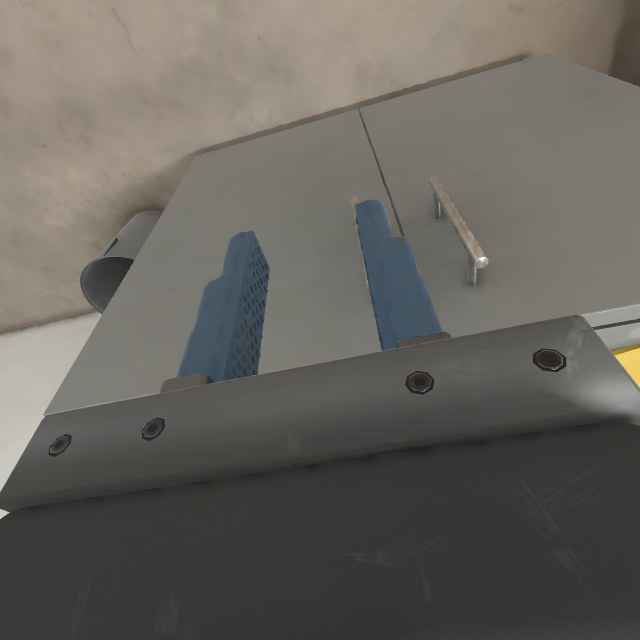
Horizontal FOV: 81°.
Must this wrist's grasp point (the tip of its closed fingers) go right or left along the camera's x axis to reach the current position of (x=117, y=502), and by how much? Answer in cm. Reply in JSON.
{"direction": "left", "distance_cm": 2.9}

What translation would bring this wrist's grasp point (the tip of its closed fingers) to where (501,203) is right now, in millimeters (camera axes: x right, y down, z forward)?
(216, -103, 282)

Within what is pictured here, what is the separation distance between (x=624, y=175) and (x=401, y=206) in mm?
243

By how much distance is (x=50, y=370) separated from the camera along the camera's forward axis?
1153mm

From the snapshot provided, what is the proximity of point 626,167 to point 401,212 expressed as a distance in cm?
25.1

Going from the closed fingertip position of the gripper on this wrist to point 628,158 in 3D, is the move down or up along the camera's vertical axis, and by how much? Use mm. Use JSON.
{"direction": "up", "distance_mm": 155}

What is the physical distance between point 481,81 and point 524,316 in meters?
0.668

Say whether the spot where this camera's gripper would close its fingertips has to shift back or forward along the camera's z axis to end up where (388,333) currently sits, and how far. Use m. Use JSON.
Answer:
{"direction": "back", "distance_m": 0.061}

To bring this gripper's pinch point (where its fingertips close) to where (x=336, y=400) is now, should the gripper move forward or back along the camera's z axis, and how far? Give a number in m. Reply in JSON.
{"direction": "back", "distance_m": 0.086}

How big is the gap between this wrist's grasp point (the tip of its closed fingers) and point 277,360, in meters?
0.212

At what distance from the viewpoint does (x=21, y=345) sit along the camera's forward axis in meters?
1.302

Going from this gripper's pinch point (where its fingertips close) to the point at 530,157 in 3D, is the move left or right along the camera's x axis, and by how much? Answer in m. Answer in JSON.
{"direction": "right", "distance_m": 0.282}

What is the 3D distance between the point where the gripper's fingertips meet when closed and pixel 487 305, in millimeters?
235

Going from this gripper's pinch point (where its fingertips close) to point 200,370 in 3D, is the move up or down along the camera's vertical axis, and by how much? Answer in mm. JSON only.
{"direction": "down", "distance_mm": 47}

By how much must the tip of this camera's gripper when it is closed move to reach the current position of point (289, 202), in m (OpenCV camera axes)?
(-0.043, -0.151, 0.430)

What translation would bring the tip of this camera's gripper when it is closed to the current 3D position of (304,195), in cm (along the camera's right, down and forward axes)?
(-2.0, -16.3, 43.4)

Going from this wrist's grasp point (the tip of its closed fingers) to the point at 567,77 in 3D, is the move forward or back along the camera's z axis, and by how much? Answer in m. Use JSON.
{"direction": "forward", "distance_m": 0.498}

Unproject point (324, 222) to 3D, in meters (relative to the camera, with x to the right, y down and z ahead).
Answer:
(0.006, -0.134, 0.508)

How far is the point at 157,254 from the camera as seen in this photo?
0.570 m

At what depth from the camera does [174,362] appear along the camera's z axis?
0.382 meters
